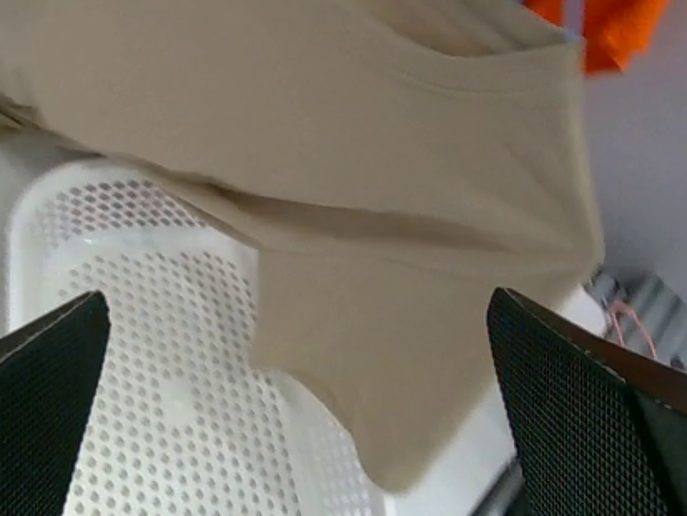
At what distance from the camera does the spot at pixel x=74, y=337 appear?
0.126 metres.
At what distance from the camera does the spot at pixel x=434, y=137 appear?
0.328 metres.
At what distance from the camera does the spot at pixel x=406, y=248 appear?
0.371 metres.
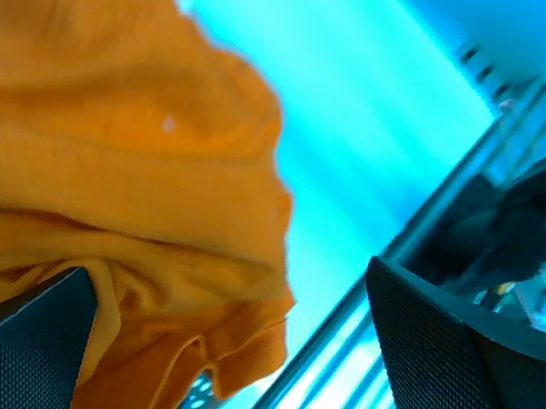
At what distance from the camera does the spot at pixel x=276, y=314 appear?
0.246 metres.
At what distance from the camera does the spot at pixel x=336, y=8 appear?
0.491 metres.
At what distance from the camera does the spot at pixel x=482, y=122 appear?
0.533 metres.
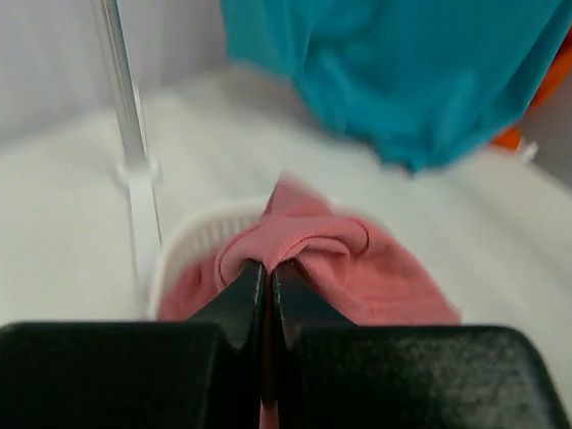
At what distance from the camera does the spot at pixel x=560, y=277 appear?
0.498 metres.
At what distance from the camera does the spot at pixel x=107, y=68 appear?
0.416 metres.
At what distance from the camera does the spot at pixel x=310, y=137 appear?
0.655 metres.
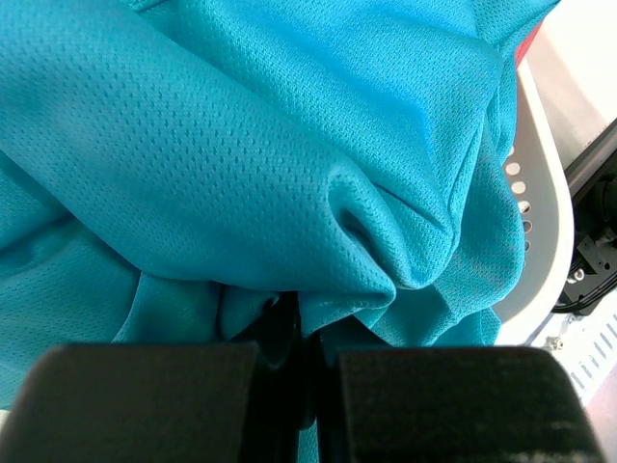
At what distance from the camera does the spot at pixel x=312, y=196 appear?
0.076 metres.
At what distance from the camera does the spot at pixel x=174, y=159 appear?
0.075 metres.
At what distance from the camera does the spot at pixel x=348, y=340 appear?
0.081 metres.
